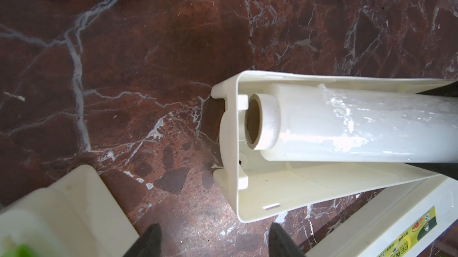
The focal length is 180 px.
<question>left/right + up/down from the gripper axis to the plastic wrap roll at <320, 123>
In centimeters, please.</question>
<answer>6.8 centimeters right, then 3.9 centimeters up.</answer>
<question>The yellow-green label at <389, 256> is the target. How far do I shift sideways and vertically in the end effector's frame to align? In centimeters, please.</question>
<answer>21.5 centimeters right, then 14.3 centimeters down.</answer>
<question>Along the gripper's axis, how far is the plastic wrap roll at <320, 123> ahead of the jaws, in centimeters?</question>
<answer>4.3 centimeters.</answer>
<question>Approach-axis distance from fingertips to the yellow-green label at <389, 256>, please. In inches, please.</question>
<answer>2.8 inches.</answer>
